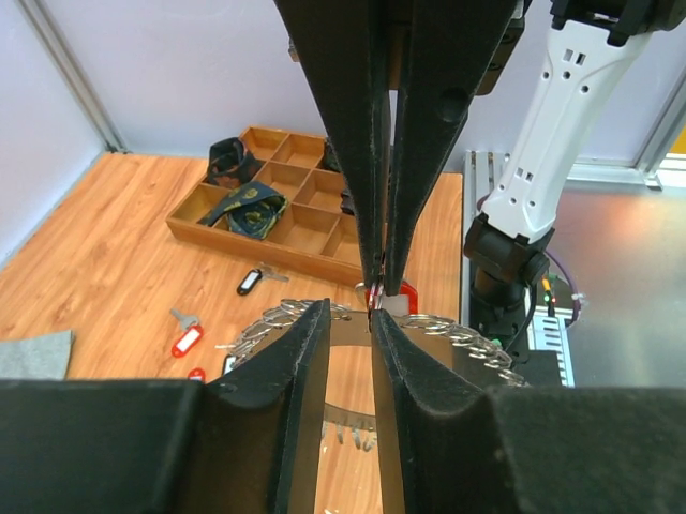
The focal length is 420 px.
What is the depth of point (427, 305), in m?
0.56
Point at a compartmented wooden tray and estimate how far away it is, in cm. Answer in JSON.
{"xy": [313, 240], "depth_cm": 64.6}
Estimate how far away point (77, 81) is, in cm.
77.1
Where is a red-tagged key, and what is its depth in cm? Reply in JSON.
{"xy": [191, 336], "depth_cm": 54.9}
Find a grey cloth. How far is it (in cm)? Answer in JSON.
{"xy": [36, 358], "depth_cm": 53.5}
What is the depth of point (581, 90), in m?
0.33
